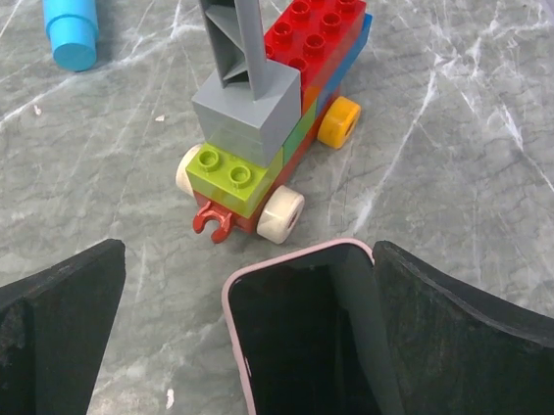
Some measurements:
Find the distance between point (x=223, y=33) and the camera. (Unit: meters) It's 0.141 m away.
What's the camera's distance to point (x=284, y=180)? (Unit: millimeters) Somewhere near 213 mm.
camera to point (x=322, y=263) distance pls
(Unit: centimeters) Around 20.3 cm.
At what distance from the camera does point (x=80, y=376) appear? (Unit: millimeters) I'd say 115 mm.
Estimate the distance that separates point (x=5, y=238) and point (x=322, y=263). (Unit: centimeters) approx 16.4 cm
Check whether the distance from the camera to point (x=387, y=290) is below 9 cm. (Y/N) N
